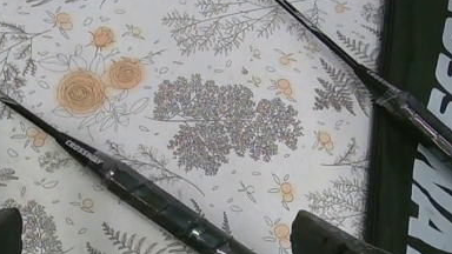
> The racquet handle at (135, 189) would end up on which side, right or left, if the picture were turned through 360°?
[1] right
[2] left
2
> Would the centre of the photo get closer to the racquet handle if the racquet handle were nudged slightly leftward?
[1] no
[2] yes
1
